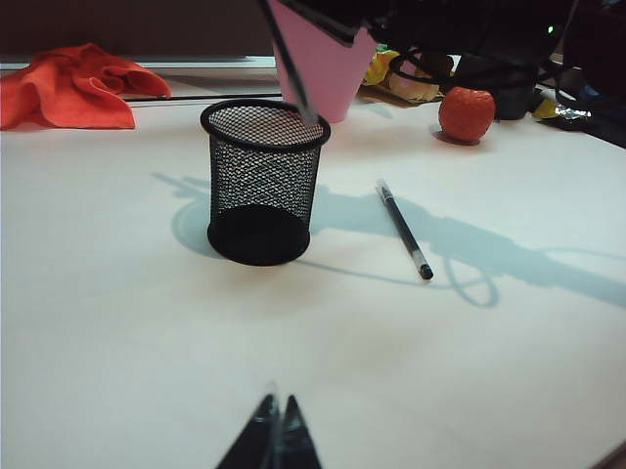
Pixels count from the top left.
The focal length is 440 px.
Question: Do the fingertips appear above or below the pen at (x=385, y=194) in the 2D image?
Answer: below

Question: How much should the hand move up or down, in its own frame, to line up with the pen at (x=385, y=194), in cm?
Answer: 10.0 centimetres down

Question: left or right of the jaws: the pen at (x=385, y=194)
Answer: right

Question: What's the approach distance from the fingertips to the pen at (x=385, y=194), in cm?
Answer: 34.4 centimetres

